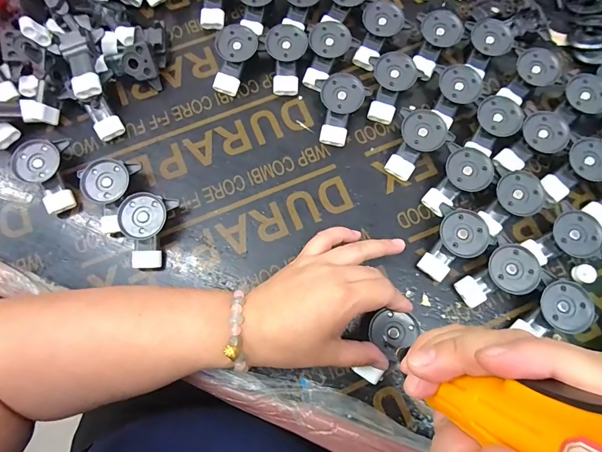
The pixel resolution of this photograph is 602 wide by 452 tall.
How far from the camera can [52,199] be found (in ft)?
1.071

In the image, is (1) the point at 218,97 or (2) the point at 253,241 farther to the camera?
(1) the point at 218,97

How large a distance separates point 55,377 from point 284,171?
0.258 m

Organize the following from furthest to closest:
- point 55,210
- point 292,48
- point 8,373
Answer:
point 292,48 → point 55,210 → point 8,373

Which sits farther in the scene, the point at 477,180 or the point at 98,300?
the point at 477,180

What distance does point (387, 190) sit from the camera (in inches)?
14.24

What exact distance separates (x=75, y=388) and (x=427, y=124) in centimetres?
37.8

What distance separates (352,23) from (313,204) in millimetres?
221

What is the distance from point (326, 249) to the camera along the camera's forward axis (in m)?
0.305

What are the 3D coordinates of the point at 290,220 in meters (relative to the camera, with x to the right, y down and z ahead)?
(-0.011, -0.005, 0.348)

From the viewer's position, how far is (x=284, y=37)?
369 millimetres

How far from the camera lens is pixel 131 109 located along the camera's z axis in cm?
37.0

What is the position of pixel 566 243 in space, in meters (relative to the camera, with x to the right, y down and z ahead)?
(0.240, 0.016, 0.328)

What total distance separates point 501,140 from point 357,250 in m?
0.201

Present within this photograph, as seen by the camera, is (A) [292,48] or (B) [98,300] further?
(A) [292,48]

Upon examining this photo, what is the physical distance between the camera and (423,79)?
1.258ft

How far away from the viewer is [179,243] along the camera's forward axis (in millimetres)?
337

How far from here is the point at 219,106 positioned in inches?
14.74

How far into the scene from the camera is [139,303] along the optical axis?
26.7 centimetres

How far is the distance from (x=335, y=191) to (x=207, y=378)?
0.212 metres

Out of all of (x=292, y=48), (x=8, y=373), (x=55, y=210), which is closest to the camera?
(x=8, y=373)

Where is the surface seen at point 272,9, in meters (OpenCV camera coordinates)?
(-0.034, -0.253, 0.411)

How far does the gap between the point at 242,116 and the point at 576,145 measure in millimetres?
332
